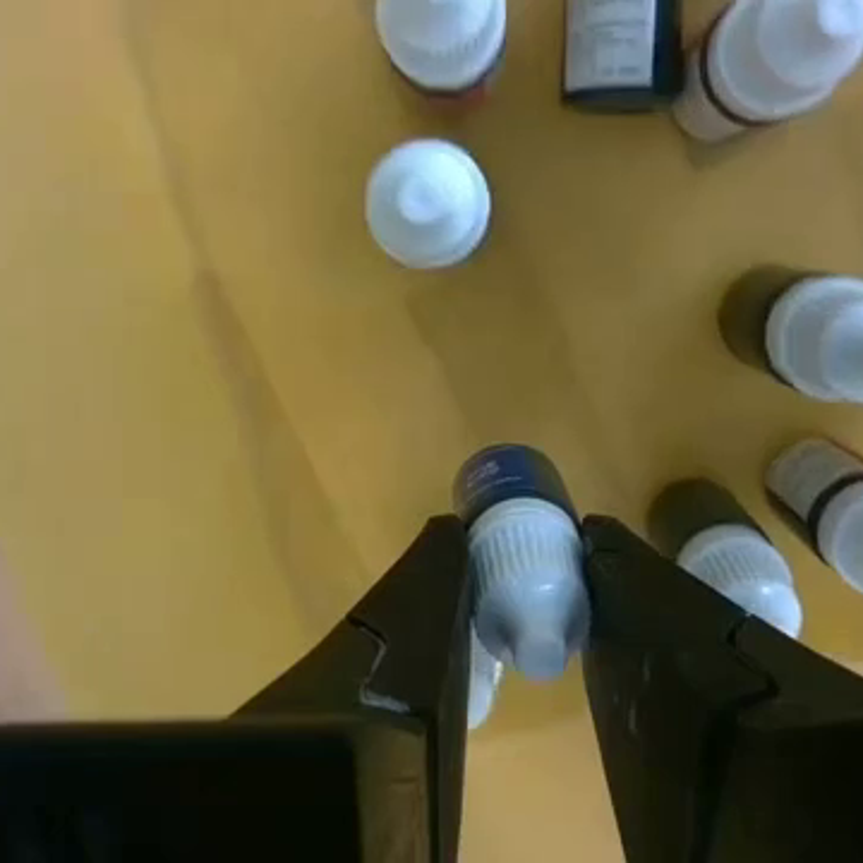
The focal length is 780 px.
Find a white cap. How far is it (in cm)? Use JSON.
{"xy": [427, 188], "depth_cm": 10.2}
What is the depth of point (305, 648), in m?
0.164
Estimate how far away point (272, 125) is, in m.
0.140
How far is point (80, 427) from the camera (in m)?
0.155
